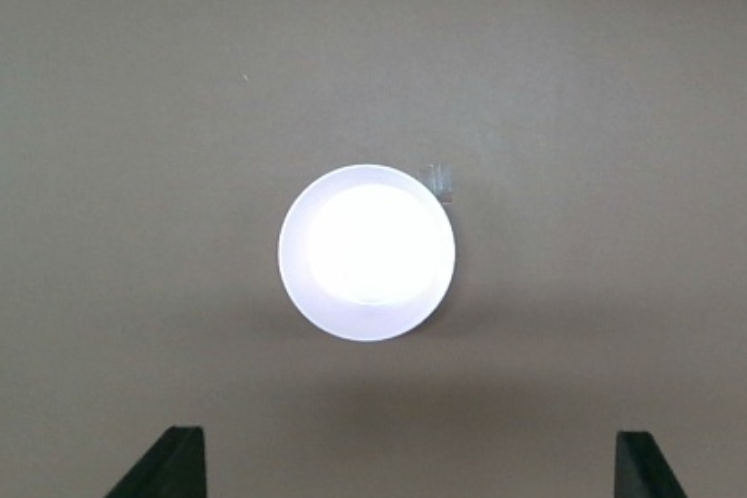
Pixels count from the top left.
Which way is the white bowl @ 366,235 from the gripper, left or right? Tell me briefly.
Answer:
Left, no doubt.
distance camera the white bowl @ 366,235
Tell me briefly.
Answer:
It's about 51.4 centimeters away.
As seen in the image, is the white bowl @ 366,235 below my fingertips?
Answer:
No.
